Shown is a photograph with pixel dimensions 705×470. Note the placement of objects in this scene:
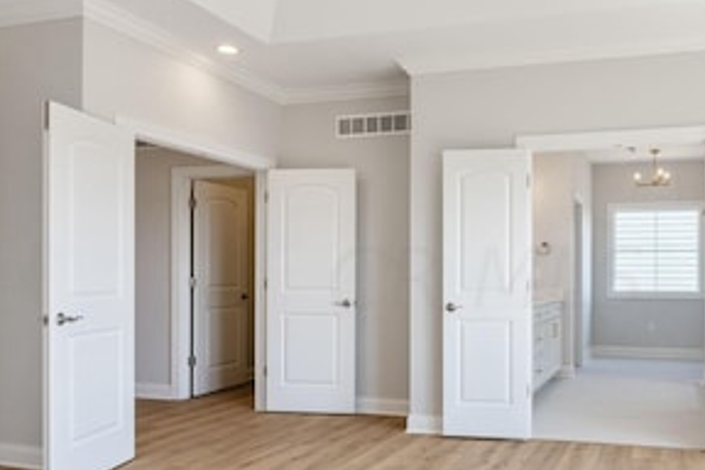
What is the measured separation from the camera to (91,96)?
174 inches

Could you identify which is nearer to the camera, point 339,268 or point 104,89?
point 104,89

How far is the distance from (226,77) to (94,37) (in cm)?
123

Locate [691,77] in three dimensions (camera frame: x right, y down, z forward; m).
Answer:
(2.37, -1.11, 4.15)

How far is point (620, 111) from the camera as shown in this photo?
4367 millimetres

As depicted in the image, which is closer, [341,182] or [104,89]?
[104,89]

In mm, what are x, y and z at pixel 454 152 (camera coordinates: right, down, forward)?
(794, -607, 4770)

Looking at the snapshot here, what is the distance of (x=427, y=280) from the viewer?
5.02 m

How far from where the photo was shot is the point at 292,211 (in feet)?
19.1

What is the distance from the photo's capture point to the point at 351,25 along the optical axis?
4532 mm

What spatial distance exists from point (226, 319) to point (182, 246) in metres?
0.98

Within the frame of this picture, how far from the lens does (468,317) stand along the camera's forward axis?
4.70 m

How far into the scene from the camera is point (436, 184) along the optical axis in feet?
16.5

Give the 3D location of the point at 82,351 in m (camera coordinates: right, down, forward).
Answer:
(-1.49, 0.69, 4.07)

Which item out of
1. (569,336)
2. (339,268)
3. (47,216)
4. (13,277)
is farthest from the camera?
(569,336)

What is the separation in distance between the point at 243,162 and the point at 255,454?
8.02 ft

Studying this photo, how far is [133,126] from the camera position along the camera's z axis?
4.64 meters

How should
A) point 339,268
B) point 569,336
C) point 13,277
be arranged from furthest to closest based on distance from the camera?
1. point 569,336
2. point 339,268
3. point 13,277

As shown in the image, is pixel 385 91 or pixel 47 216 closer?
pixel 47 216

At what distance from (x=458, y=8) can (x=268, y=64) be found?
1.82 metres

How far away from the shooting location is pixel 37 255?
453 centimetres

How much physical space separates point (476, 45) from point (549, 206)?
10.8ft

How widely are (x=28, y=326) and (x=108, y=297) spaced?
0.61 metres
